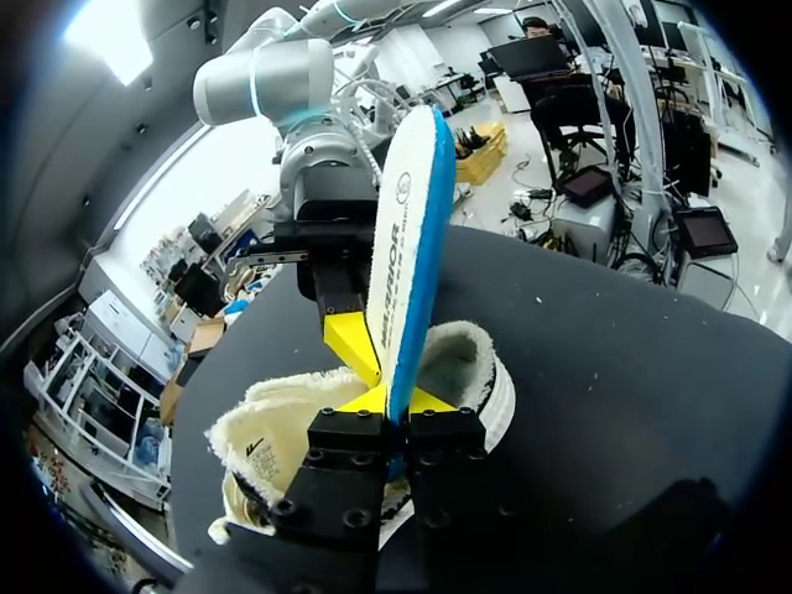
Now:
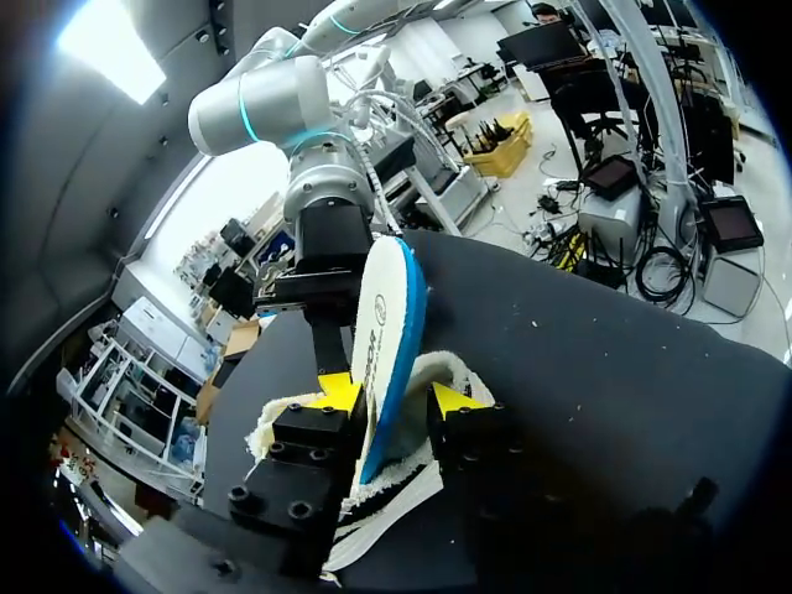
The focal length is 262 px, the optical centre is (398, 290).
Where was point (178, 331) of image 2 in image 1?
[143, 327]
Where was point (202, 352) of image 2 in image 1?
[165, 350]
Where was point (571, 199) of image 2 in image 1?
[543, 207]
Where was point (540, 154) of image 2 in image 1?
[513, 163]
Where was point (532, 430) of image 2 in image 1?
[552, 400]
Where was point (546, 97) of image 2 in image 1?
[525, 108]
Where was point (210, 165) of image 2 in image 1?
[185, 156]
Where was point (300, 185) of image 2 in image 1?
[300, 148]
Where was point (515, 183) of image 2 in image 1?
[487, 191]
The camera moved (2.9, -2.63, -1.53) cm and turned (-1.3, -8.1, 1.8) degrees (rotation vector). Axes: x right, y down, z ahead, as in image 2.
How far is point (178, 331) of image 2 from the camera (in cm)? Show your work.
Match in image 1: (143, 327)
Lens distortion: too large to triangulate
Depth by eye ~ 312.7 cm
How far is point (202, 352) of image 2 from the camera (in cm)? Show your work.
Match in image 1: (165, 350)
Lens distortion: too large to triangulate
Depth by eye ~ 330.1 cm
